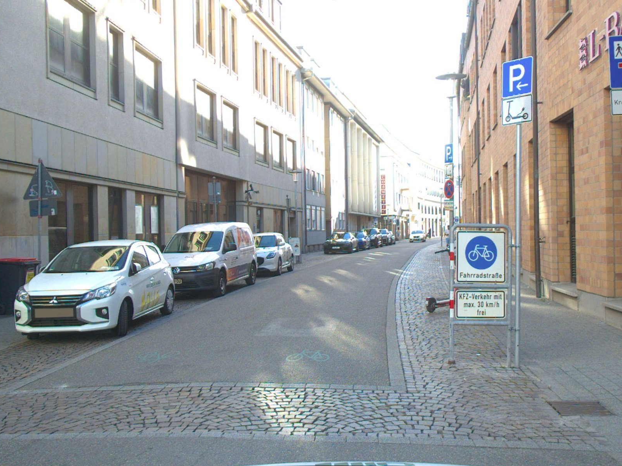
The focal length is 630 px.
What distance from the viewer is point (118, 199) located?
60.6 ft

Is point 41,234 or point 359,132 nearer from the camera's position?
point 41,234

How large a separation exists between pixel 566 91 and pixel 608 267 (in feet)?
11.8

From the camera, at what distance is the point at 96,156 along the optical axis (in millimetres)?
16667

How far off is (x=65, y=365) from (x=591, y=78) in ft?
30.0

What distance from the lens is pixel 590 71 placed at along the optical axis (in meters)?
10.5

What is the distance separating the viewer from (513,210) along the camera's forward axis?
1935cm

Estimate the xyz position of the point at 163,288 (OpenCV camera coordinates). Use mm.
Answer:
(-2815, 1008, 12064)

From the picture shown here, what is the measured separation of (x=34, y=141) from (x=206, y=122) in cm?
1258

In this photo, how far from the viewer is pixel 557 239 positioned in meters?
12.7

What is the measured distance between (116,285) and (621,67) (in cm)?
774

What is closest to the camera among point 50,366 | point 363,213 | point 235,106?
point 50,366

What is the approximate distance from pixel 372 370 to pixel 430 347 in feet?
5.78

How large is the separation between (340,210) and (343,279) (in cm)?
3699

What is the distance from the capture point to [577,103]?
11095 millimetres

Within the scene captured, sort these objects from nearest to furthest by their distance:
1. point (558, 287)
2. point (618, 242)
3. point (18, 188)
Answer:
point (618, 242), point (558, 287), point (18, 188)

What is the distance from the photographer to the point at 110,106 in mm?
17564

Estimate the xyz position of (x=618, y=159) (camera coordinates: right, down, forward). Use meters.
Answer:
(4.84, -1.10, 9.71)

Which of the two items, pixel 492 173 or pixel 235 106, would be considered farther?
pixel 235 106

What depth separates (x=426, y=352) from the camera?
7991mm

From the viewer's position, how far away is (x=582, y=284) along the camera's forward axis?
36.3 ft

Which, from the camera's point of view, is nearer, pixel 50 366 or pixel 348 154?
pixel 50 366

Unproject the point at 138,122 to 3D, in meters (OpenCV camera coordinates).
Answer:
(-5.28, -3.24, 19.41)
